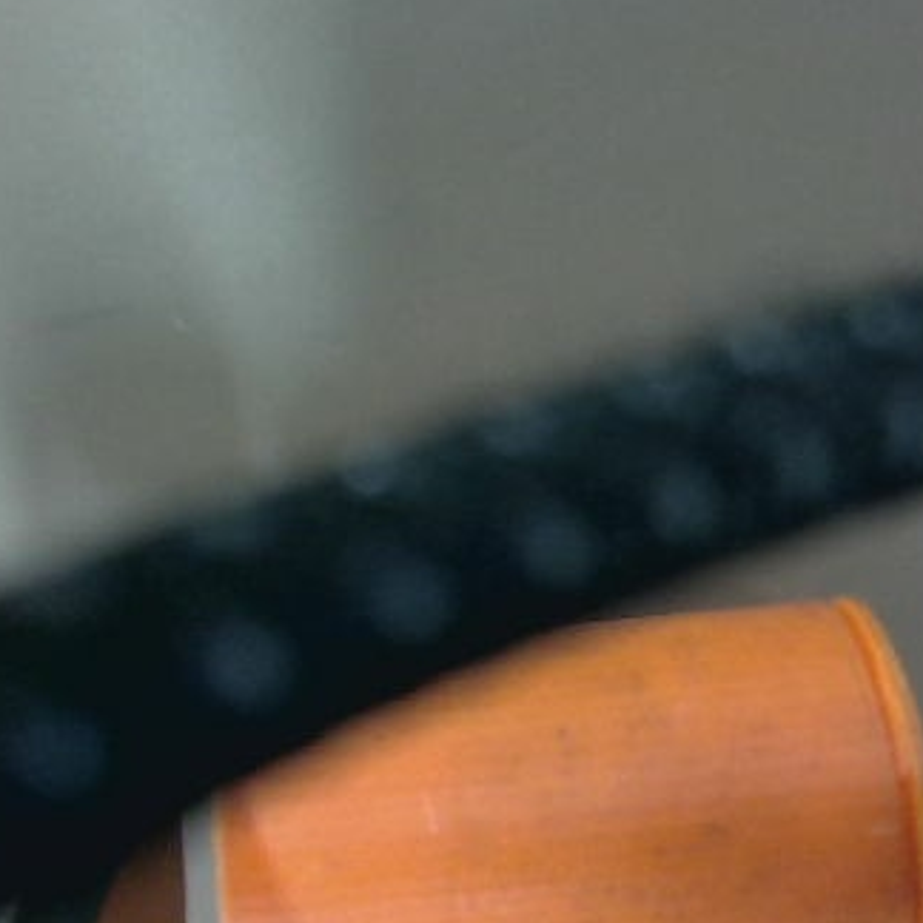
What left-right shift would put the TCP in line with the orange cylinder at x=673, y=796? right by 1.0 cm
